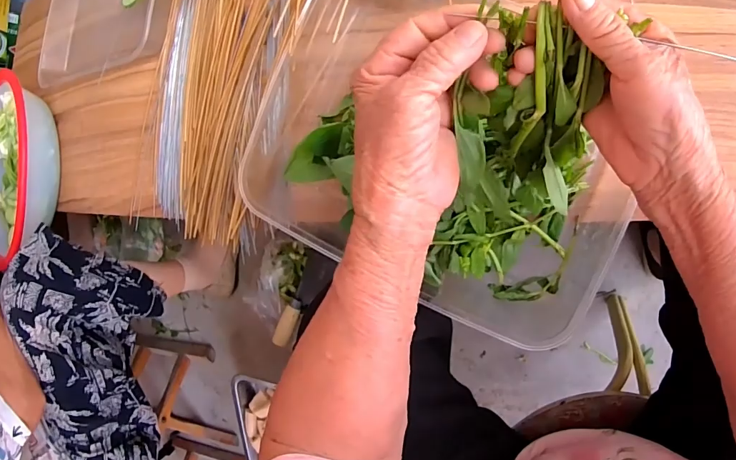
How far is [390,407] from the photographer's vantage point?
274 millimetres

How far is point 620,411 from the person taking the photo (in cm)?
40.3

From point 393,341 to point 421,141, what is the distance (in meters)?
0.121

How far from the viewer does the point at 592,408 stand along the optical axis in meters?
0.421

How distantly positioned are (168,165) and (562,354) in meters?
0.695

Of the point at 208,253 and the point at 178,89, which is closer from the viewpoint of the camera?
the point at 178,89

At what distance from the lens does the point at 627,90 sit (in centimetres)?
17.2

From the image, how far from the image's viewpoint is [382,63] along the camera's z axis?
226mm

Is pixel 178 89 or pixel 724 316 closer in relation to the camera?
pixel 724 316

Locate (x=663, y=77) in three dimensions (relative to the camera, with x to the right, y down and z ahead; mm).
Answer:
(134, -69, 160)

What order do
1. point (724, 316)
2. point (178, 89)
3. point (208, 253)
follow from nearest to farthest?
point (724, 316) → point (178, 89) → point (208, 253)

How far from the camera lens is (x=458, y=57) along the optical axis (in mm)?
204

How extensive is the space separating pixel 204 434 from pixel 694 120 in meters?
1.166

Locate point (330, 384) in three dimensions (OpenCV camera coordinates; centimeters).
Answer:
(-2.5, 9.4, 25.6)

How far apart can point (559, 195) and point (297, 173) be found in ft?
0.829

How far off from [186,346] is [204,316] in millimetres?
97

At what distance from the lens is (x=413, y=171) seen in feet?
0.731

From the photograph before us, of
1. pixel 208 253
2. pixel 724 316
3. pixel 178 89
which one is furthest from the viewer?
pixel 208 253

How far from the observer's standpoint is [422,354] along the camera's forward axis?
0.370 metres

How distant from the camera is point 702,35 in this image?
0.314 meters

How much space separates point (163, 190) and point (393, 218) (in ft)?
1.495

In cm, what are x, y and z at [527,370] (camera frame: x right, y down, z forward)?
(27.5, 26.0, 72.3)
